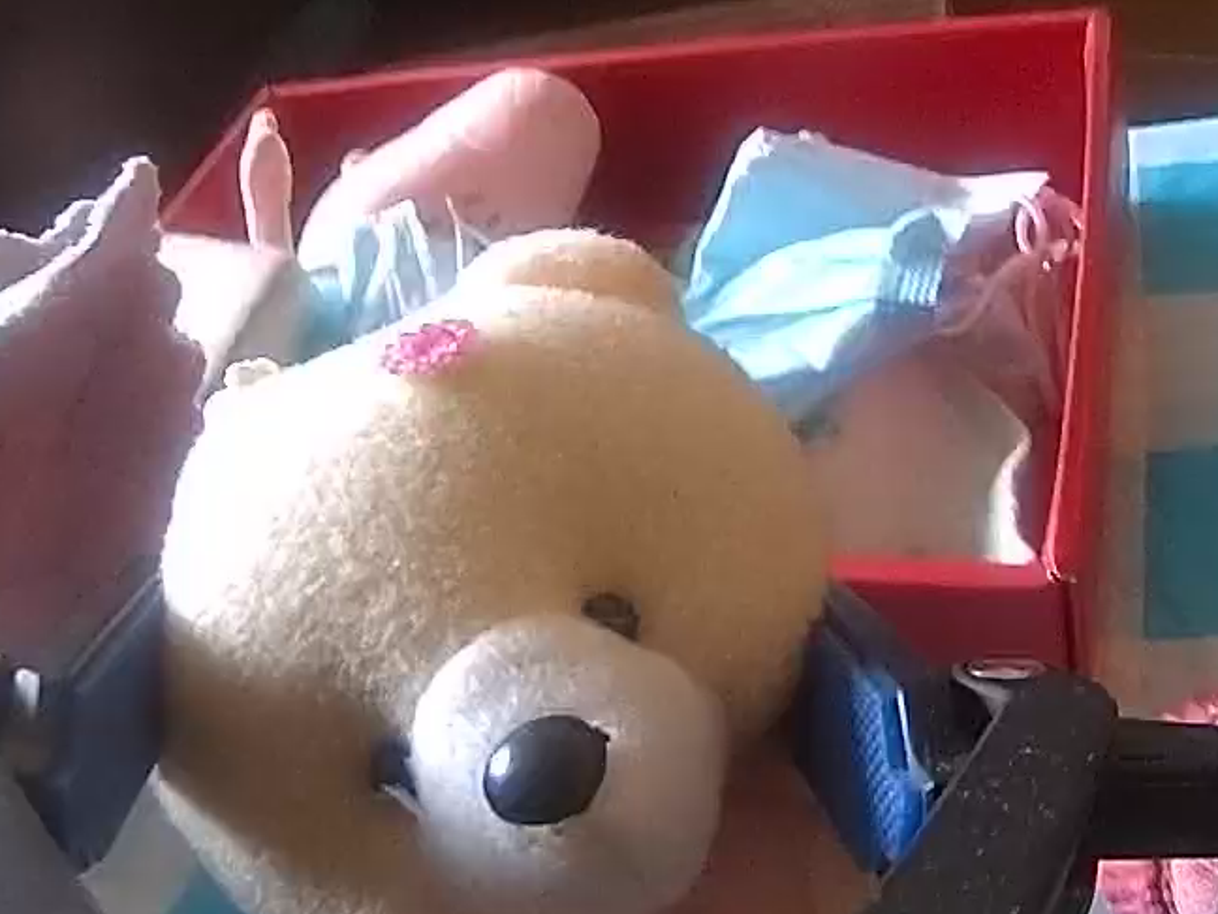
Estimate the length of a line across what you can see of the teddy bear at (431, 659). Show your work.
Physical size ≈ 6.4 cm
Endpoints: (163, 798), (810, 464)
Apparent size = sqrt((810 - 163)^2 + (798 - 464)^2) = 728 px
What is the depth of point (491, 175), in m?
0.396
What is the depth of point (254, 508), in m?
0.116
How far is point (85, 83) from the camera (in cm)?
79.4
